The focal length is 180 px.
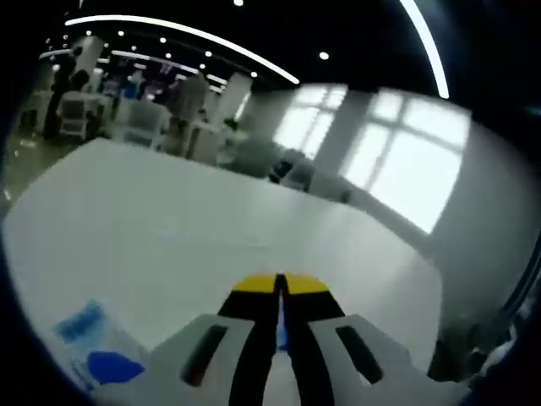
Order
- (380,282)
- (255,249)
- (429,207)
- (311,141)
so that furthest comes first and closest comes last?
1. (311,141)
2. (429,207)
3. (380,282)
4. (255,249)

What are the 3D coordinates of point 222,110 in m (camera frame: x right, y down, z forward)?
(-1.616, -2.590, 4.672)

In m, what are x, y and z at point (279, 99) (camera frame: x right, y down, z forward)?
(0.047, -2.733, 4.438)

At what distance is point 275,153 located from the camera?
2.435 m

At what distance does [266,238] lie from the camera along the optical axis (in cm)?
51.1

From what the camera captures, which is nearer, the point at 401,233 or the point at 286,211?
the point at 286,211

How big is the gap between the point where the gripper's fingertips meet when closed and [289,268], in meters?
0.324

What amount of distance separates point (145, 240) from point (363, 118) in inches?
121.10

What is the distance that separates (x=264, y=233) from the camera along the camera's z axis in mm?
532

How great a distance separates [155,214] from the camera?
0.359 meters

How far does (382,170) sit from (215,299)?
2530mm

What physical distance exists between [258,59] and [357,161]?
111.25 inches

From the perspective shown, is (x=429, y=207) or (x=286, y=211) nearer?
(x=286, y=211)

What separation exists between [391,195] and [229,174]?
2070 millimetres

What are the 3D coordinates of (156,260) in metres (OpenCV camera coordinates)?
(-0.215, 0.110, 0.254)

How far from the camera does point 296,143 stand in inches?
144.12

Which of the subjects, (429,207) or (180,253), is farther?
(429,207)

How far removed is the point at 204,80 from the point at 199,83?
8.6 centimetres

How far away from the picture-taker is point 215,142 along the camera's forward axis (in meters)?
2.681

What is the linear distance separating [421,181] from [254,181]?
2.047 meters

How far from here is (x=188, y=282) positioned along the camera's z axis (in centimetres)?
25.2

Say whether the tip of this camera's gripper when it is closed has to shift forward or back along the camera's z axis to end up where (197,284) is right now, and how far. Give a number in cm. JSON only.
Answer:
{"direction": "forward", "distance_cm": 13.5}

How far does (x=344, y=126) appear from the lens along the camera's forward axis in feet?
9.066

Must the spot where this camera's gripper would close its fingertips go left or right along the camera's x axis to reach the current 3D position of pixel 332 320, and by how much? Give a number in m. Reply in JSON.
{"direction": "right", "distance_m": 0.025}

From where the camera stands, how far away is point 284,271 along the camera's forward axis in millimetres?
405

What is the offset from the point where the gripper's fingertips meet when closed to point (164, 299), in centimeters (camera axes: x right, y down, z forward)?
(-16.7, 10.0, 7.4)

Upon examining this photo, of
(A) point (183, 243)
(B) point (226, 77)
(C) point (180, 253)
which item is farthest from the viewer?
(B) point (226, 77)
